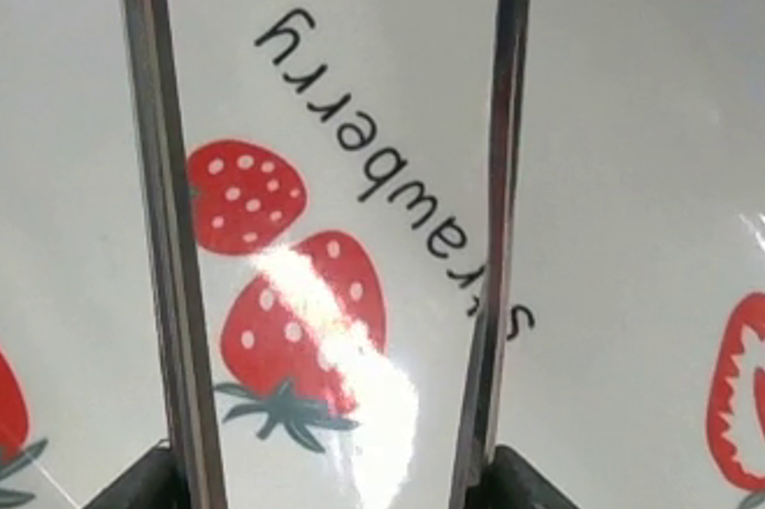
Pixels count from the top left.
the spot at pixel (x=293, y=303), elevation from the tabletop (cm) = 0
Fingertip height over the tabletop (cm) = 14
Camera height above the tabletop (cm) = 28
